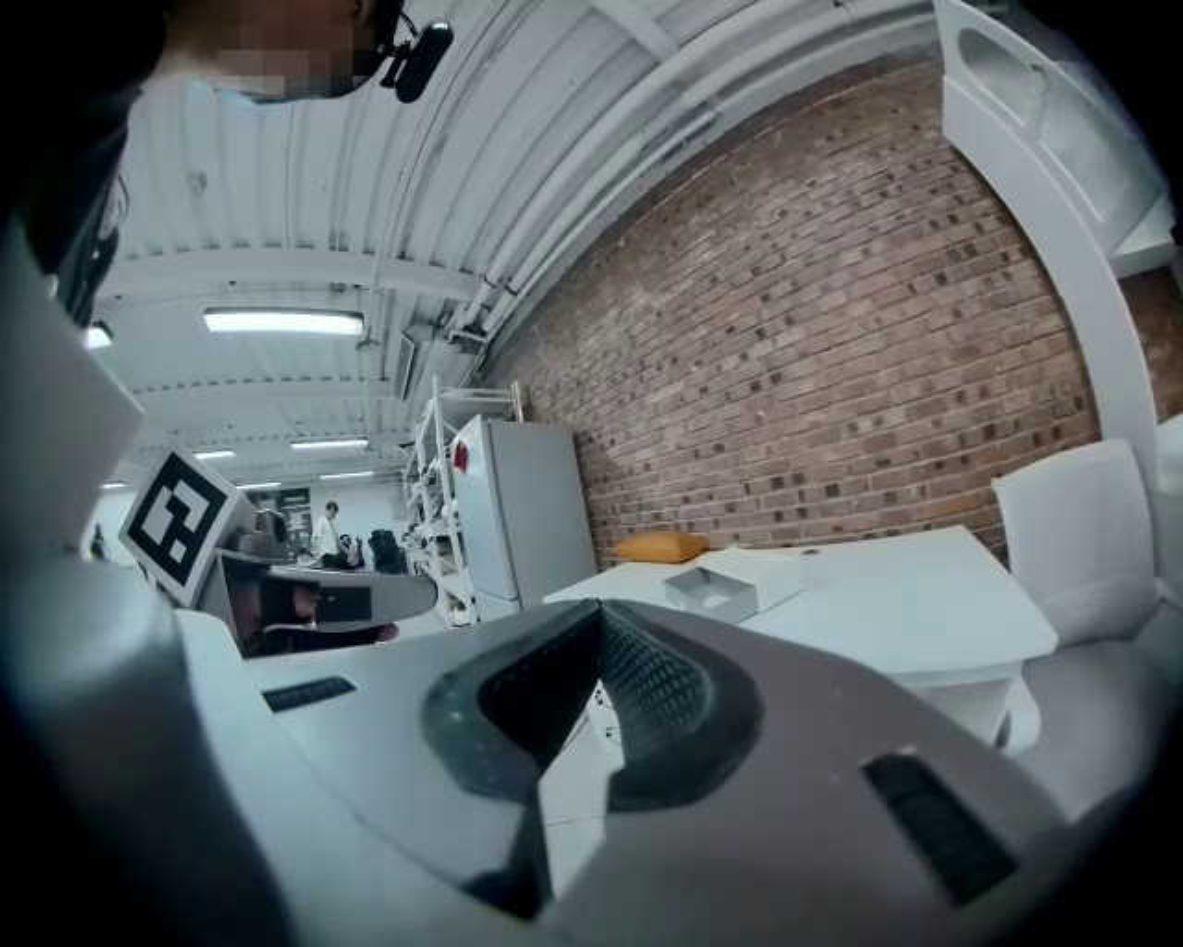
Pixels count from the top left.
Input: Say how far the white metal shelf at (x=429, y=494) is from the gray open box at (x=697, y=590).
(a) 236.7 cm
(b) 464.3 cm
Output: a
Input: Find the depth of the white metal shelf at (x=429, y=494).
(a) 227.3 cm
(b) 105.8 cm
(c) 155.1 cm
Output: a
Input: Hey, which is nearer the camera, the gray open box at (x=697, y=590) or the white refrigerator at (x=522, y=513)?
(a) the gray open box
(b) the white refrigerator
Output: a
